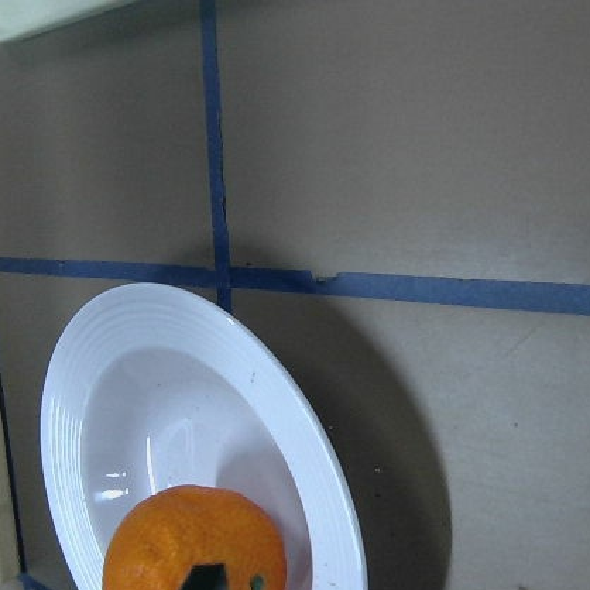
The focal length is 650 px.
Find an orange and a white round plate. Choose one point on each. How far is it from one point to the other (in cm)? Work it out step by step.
Orange: at (189, 525), depth: about 26.6 cm
White round plate: at (164, 395), depth: about 32.3 cm
Gap in the image plane: about 5.6 cm
Depth gap = 32.3 - 26.6 = 5.7 cm
Total distance = sqrt(gap in the image plane^2 + depth gap^2) = sqrt(5.6^2 + 5.7^2) = 8.0 cm
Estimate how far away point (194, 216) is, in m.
0.309
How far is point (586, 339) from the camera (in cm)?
21.0
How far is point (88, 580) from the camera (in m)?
0.359
